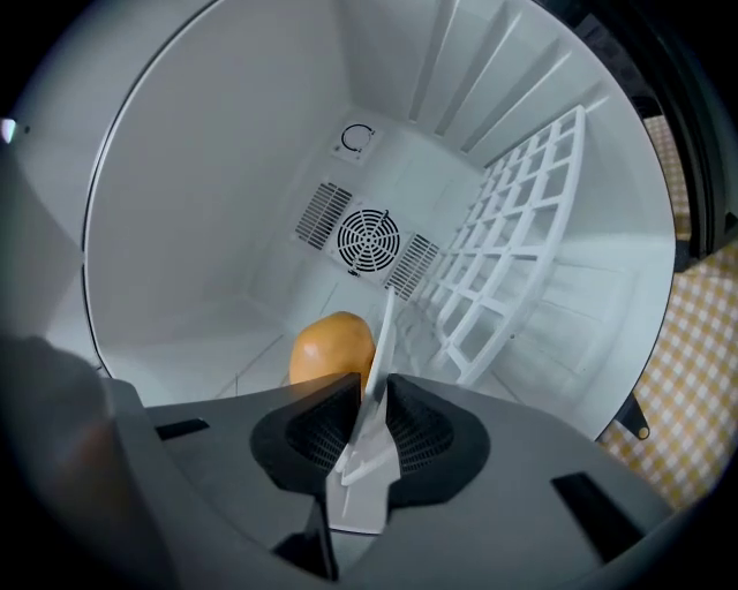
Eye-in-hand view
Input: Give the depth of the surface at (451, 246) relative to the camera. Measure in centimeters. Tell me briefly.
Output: The distance from the camera to the surface at (451, 246) is 20.3 cm.
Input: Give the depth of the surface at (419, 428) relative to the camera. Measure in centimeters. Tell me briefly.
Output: The distance from the camera to the surface at (419, 428) is 7.1 cm.
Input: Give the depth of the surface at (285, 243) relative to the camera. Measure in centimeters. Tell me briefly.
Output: The distance from the camera to the surface at (285, 243) is 23.8 cm.
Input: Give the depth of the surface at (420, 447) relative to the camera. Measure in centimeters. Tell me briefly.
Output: The distance from the camera to the surface at (420, 447) is 6.7 cm.
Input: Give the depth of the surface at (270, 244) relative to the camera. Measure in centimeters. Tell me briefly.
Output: The distance from the camera to the surface at (270, 244) is 23.8 cm.
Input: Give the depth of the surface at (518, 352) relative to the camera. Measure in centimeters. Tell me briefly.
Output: The distance from the camera to the surface at (518, 352) is 20.0 cm.
